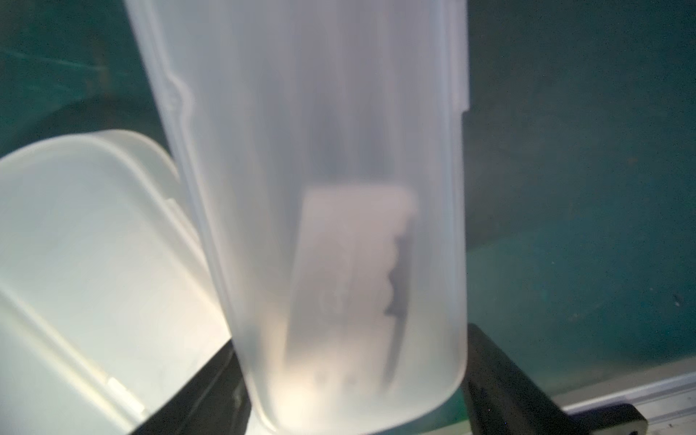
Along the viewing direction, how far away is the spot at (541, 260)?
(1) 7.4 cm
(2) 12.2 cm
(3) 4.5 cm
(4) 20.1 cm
(2)
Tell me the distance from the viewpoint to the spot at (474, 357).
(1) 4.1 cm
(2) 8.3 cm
(2)
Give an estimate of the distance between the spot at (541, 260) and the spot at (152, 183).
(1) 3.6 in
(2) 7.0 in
(2)
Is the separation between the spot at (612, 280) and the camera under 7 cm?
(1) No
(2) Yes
(1)
